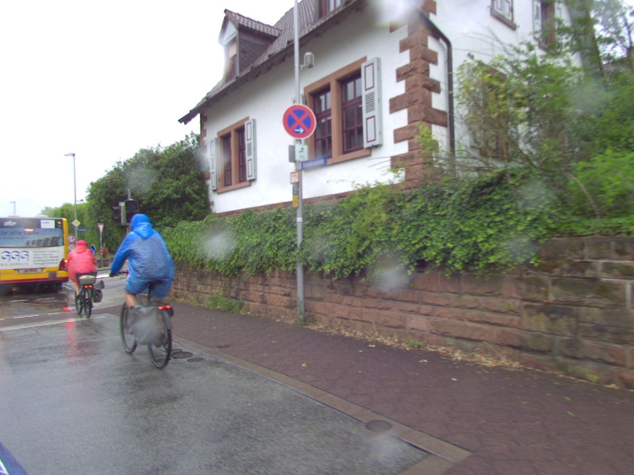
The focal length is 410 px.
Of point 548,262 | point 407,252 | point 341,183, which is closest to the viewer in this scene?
point 548,262

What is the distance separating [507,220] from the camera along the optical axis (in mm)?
4721

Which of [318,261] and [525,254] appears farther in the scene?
[318,261]

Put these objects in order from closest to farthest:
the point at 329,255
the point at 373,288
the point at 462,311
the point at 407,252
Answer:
the point at 462,311
the point at 407,252
the point at 373,288
the point at 329,255

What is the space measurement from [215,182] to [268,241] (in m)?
6.81

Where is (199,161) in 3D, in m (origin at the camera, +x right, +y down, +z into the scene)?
(-4.41, -2.76, 15.54)

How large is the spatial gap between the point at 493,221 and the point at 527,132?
40.4 inches

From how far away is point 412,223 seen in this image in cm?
552

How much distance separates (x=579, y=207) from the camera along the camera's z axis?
189 inches

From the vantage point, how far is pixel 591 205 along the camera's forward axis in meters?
5.27

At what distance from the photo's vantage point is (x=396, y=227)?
5695mm

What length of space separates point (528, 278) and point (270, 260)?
476 cm

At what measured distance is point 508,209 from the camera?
475cm

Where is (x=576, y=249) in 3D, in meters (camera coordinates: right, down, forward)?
(2.66, 0.12, 4.24)

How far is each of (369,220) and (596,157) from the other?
11.1 feet

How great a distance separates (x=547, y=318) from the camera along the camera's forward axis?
4326 millimetres

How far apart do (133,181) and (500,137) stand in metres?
13.3

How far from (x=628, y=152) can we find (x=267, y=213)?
8.47 m

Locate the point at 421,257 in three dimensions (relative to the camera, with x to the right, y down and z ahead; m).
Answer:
(1.35, 0.25, 5.36)

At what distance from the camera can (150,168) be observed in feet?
49.5

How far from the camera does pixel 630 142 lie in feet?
22.8

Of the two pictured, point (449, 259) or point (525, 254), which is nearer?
point (525, 254)
